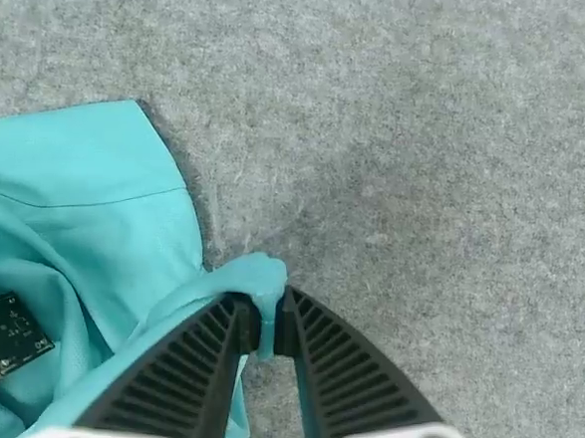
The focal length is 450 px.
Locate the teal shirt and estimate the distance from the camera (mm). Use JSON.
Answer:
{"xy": [74, 205], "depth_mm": 250}

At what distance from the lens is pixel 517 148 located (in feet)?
1.035

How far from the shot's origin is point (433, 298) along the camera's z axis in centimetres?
29.2

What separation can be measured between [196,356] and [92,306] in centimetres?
15.4

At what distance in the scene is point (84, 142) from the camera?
0.261 metres

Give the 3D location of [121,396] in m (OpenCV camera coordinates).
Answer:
(-0.032, 0.033, 0.085)

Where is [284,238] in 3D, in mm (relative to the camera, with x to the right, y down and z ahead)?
(-5, 12, 280)

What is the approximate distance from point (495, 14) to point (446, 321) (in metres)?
0.221

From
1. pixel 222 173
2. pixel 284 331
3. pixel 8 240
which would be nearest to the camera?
pixel 284 331

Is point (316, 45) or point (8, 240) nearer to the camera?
point (8, 240)

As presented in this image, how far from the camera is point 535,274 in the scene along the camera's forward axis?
30.7 centimetres

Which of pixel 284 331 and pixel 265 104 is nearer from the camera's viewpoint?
pixel 284 331

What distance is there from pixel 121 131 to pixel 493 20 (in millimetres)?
267

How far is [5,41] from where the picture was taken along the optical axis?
266mm

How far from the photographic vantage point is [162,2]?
0.932 ft

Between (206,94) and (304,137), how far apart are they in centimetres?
6.6

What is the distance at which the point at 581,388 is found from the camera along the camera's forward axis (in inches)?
11.98

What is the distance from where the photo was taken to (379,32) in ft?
1.006
